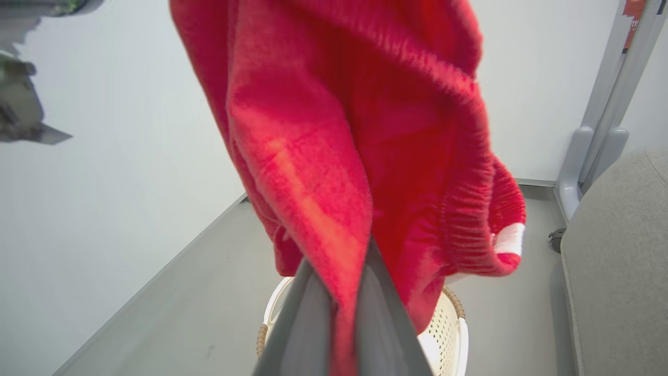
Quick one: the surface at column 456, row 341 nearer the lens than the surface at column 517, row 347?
yes
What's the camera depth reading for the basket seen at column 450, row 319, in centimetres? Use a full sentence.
The basket seen at column 450, row 319 sits 39.3 centimeters from the camera.
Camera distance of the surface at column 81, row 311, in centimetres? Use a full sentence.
Looking through the camera, the surface at column 81, row 311 is about 52.0 centimeters away.
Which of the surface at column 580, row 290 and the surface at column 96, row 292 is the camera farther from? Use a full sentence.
Between the surface at column 580, row 290 and the surface at column 96, row 292, the greater distance from the camera belongs to the surface at column 96, row 292.
